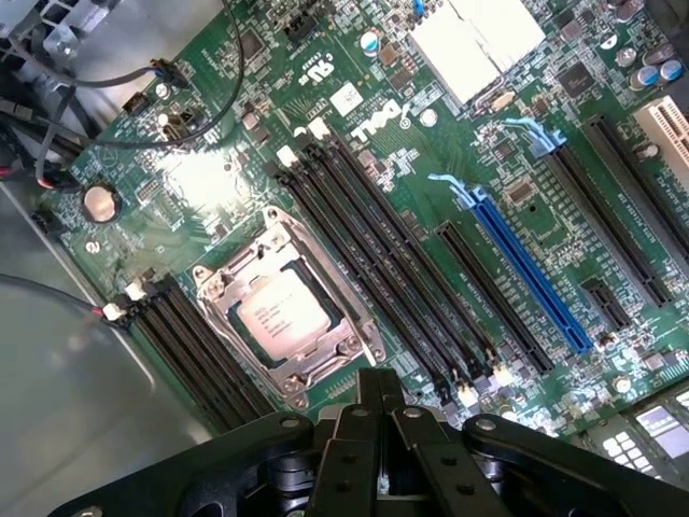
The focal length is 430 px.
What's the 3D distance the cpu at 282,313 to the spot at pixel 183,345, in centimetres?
Around 6.9cm, point to point.
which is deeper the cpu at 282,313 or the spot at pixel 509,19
The cpu at 282,313 is further away.
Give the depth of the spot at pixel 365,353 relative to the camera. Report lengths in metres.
Roughly 0.230m.
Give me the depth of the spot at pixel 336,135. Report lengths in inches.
The camera is 8.4in from the spot at pixel 336,135.
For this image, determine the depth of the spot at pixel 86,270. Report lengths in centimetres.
Somewhere near 25.6cm.
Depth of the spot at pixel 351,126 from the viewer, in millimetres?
The camera is 212mm from the spot at pixel 351,126.
